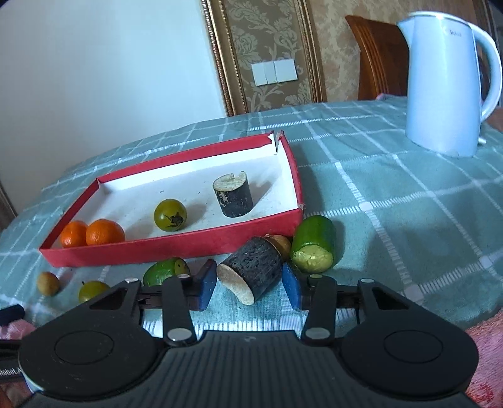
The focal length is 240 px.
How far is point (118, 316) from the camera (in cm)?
5.8
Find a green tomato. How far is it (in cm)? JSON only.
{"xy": [170, 214], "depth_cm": 22.0}
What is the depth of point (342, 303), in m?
0.084
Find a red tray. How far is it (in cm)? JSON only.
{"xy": [126, 196], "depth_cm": 33.1}
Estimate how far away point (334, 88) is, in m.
0.911
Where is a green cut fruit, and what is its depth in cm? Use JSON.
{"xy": [313, 245], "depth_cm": 15.2}
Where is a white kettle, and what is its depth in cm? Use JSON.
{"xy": [430, 94], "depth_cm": 24.3}
